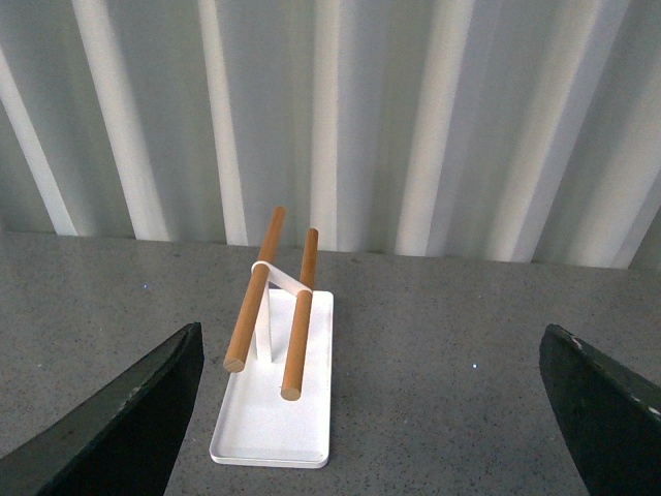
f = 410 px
The point at <620, 421> — depth? 7.5 centimeters
How far off is the desktop at pixel <445, 351> from whoever took this picture? 49.4 centimeters
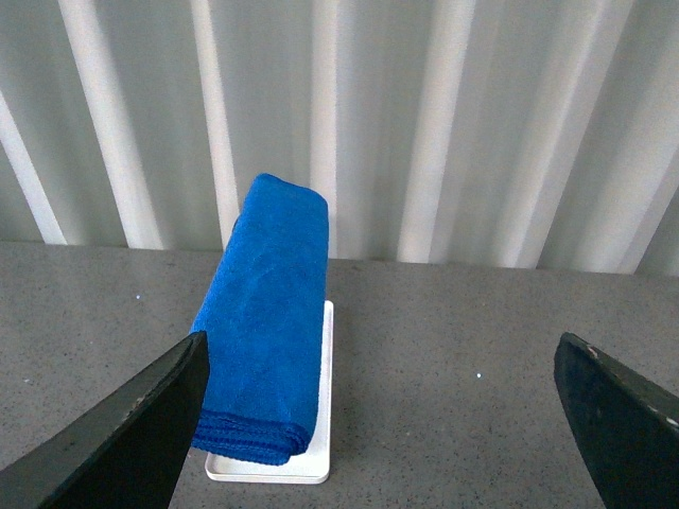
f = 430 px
The desktop at pixel <455, 350> — depth? 51.1 centimeters
How far off is the point at <267, 112> from whoever took this picture? 58.7 centimeters
